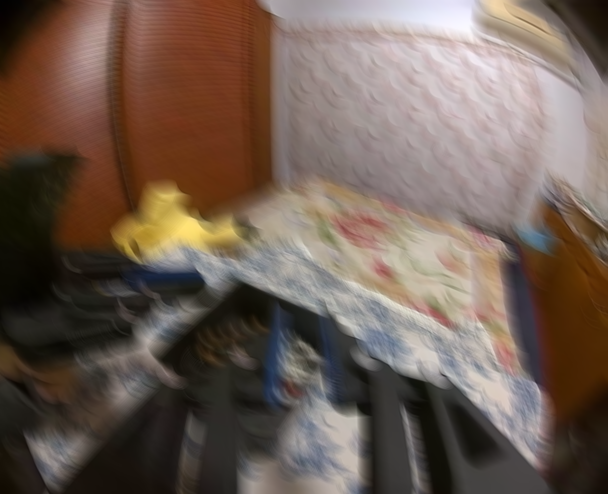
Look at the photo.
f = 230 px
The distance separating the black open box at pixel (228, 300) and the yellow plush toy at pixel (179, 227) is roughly 483 millimeters.
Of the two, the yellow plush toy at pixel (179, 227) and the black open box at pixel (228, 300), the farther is the yellow plush toy.
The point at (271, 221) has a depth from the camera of 998 millimeters.
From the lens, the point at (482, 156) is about 1280 millimeters away.
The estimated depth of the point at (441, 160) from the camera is 1497 millimeters.
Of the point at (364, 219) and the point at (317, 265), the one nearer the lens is the point at (317, 265).
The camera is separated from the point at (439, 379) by 62 millimeters.
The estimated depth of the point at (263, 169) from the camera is 1354 millimeters.
